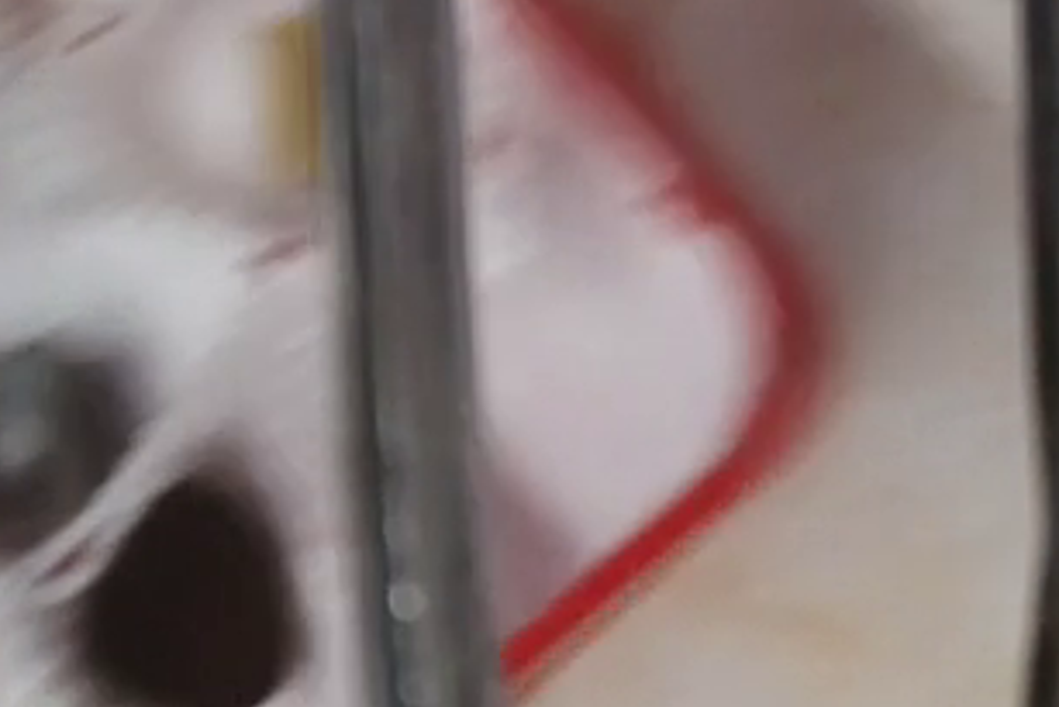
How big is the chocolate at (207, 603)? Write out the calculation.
Real span ≈ 3.2 cm
Opposite edges: (135, 705), (268, 520)
Span in the image = √((268 − 135)² + (705 − 520)²) = 228 px
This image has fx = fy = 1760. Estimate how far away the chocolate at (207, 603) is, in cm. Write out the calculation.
Depth = focal length × real span ÷ span in the image = 1760 × 3.2 ÷ 228 = 24.7 cm
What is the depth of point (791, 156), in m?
0.251
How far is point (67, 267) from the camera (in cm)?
24.6
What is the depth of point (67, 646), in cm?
23.4
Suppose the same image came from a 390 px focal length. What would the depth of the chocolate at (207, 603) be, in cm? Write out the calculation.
Depth = focal length × real span ÷ span in the image = 390 × 3.2 ÷ 228 = 5.5 cm
